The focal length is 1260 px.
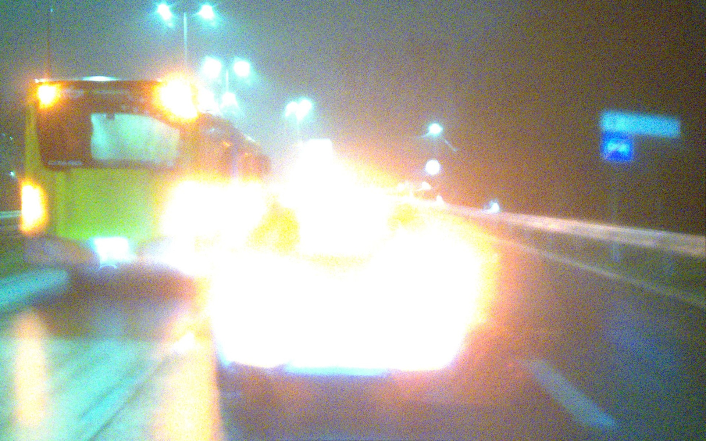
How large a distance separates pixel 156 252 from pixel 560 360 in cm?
786

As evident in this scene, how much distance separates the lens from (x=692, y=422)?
8.61 metres

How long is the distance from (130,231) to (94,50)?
44.5 ft

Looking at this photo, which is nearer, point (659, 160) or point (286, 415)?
point (286, 415)

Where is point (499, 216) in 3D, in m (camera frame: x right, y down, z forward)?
(5.35, 0.00, 45.40)

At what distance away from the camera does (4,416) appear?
859 centimetres

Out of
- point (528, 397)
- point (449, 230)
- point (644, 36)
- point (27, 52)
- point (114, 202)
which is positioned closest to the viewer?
point (449, 230)

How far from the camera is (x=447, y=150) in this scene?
247ft

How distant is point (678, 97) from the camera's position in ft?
90.8

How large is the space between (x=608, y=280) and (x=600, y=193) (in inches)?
76.2

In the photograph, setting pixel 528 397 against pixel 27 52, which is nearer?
pixel 528 397

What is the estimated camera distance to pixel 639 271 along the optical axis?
23.6 meters

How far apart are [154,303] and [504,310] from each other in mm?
4888

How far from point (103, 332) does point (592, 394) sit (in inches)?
385

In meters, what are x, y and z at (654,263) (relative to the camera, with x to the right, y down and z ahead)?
(6.05, 0.94, 25.11)

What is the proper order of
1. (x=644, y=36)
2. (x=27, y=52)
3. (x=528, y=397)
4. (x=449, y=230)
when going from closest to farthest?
(x=449, y=230) < (x=528, y=397) < (x=644, y=36) < (x=27, y=52)

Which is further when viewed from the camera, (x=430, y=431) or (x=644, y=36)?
(x=644, y=36)

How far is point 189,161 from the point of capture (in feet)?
59.0

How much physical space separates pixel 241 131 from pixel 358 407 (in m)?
17.4

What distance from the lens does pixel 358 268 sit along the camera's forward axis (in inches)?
326

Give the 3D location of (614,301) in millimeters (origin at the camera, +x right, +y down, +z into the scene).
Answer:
(5868, 1878, 27958)

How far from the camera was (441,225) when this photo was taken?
8.59 m

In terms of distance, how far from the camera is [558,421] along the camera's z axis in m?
8.55
